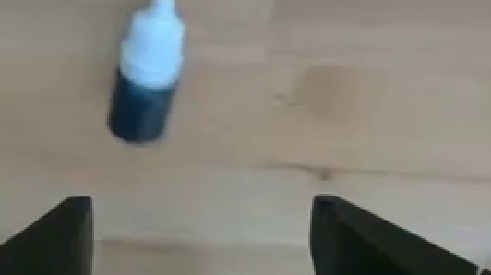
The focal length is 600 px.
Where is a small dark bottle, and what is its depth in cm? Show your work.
Pixel: (150, 56)
Opposite edges: (121, 61), (179, 72)
Size in pixels = sqrt((179 - 121)^2 + (72 - 61)^2) = 59 px
True size: about 1.7 cm
Depth = focal length * true size / size in pixels = 600 * 1.7 / 59 = 17.3 cm
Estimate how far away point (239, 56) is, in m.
0.184
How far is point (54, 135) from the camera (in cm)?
20.9
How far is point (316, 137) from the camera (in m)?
0.206
